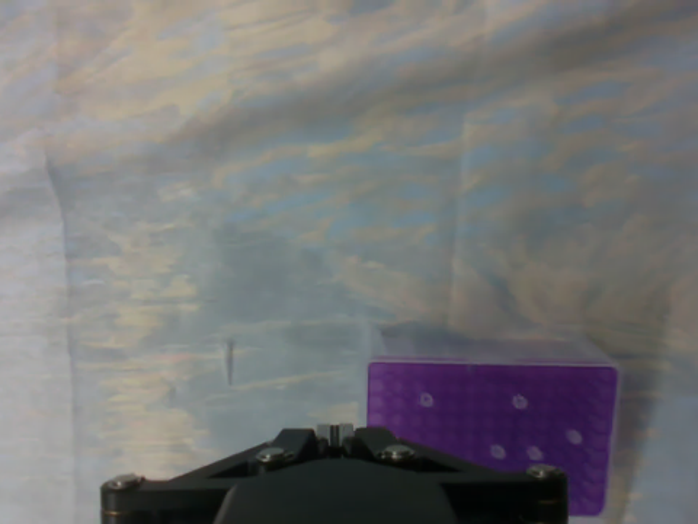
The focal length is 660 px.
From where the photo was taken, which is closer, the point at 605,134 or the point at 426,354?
the point at 605,134

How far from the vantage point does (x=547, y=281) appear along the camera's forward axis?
0.35 meters

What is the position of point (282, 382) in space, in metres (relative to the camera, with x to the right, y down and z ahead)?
(-0.037, 0.066, 0.364)

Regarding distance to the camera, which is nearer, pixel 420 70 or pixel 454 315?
pixel 420 70

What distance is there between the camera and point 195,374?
1.190ft

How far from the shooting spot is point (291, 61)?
0.32 metres

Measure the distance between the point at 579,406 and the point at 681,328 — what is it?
0.09 metres

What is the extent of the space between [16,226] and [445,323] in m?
0.23

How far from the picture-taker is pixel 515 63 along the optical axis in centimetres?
32.3

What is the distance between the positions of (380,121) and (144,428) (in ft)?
0.70

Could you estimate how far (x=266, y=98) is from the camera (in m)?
0.33

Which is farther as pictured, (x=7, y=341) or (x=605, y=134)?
(x=7, y=341)

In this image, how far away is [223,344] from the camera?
0.36 meters

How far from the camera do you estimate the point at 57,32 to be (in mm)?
322

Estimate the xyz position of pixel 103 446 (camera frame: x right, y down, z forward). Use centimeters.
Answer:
(-13.8, 10.4, 37.2)

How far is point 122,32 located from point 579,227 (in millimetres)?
251

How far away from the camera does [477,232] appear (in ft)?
1.13

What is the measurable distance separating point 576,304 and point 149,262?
0.23 meters

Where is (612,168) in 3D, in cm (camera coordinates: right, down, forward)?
(13.5, -4.8, 33.8)

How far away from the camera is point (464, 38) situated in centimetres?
31.9

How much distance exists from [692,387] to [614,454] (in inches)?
2.22
